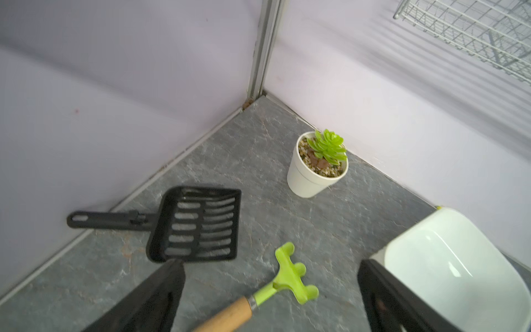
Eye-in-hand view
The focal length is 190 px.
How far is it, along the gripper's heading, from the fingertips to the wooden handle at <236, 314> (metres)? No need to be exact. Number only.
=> 0.06
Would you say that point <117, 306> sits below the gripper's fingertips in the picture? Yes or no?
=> yes
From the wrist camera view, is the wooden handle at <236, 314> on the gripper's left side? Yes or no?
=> yes
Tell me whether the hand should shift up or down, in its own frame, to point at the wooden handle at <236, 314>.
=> down
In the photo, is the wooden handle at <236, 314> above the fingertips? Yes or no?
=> no
